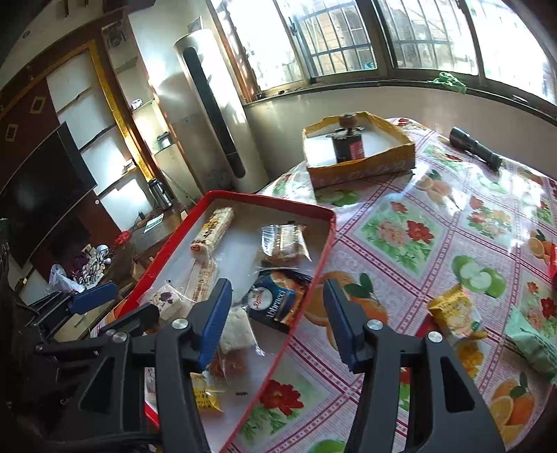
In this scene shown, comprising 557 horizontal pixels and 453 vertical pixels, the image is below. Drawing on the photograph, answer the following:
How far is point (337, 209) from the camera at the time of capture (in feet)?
0.929

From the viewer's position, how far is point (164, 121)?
1.587 metres

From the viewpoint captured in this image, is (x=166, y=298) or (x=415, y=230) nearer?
(x=166, y=298)

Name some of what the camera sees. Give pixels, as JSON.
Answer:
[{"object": "television", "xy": [38, 195]}]

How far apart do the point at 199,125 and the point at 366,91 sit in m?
1.488

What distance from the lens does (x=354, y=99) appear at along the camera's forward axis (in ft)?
3.595

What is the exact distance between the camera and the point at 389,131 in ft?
1.208

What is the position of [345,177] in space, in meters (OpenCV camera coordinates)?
(0.108, -0.081, 0.315)

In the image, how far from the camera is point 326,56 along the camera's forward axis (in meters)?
1.210

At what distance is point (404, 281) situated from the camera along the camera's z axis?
0.200 meters

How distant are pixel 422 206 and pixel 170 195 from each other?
6.436ft

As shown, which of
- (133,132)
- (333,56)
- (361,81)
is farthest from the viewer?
(133,132)

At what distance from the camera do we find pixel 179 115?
163.7 cm

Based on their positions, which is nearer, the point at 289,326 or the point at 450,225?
the point at 289,326

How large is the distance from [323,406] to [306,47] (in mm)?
1901

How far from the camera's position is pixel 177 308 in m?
0.205

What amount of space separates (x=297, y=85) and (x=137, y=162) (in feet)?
5.054

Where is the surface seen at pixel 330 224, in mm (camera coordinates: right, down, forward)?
(57, -6, 223)
